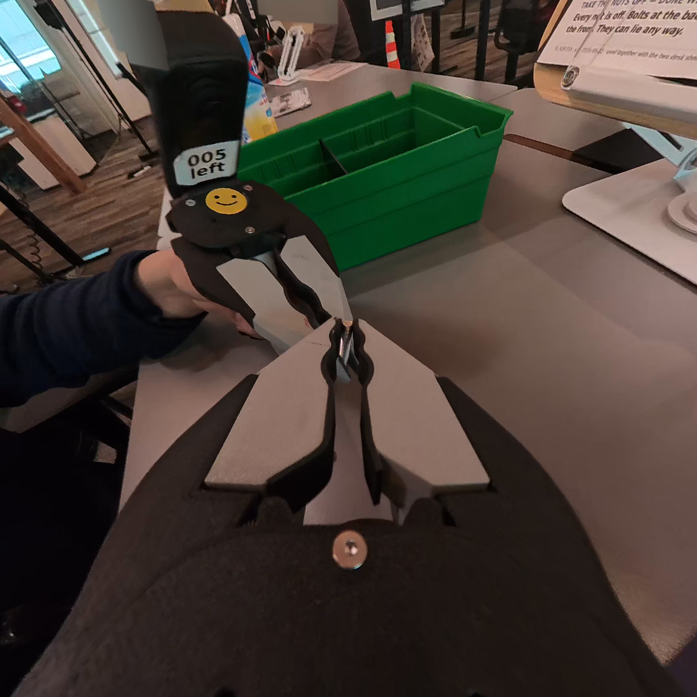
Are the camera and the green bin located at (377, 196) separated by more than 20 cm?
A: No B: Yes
B
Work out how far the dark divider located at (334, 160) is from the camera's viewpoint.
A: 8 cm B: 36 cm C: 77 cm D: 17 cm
B
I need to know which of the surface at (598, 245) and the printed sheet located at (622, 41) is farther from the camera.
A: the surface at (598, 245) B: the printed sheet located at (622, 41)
A
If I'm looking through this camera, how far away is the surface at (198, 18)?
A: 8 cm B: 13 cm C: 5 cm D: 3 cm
B
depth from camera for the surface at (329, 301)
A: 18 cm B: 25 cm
A
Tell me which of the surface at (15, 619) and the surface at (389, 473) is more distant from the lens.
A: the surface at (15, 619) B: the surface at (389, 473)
A
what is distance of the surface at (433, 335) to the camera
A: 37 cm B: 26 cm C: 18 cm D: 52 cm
B
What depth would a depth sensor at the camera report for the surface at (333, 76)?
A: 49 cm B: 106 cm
B
